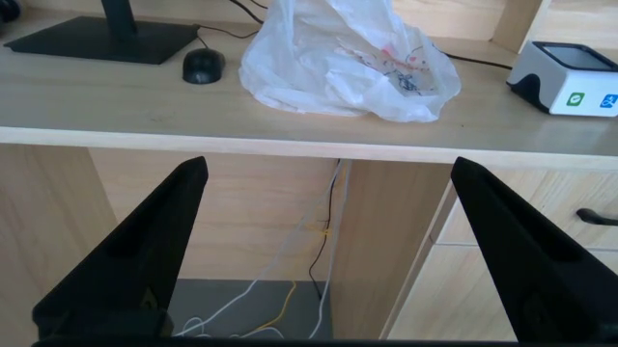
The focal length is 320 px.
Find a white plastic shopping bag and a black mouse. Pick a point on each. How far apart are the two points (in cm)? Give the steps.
White plastic shopping bag: at (337, 58), depth ~ 30.4 cm
Black mouse: at (202, 66), depth ~ 41.4 cm
Gap in the image plane ~ 17.0 cm
Depth gap = 41.4 - 30.4 = 11.0 cm
Distance = sqrt(gap in the image plane**2 + depth gap**2) = sqrt(17.0**2 + 11.0**2) = 20.2 cm
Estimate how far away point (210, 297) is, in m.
1.150
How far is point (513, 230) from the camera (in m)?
0.089
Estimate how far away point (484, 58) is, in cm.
60.7
